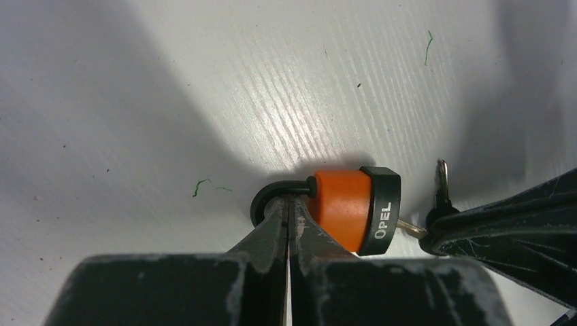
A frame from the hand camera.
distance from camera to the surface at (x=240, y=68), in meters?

0.126

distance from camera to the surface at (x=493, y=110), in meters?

0.178

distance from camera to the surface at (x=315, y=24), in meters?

0.130

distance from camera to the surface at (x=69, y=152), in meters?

0.115

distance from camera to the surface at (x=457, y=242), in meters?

0.160

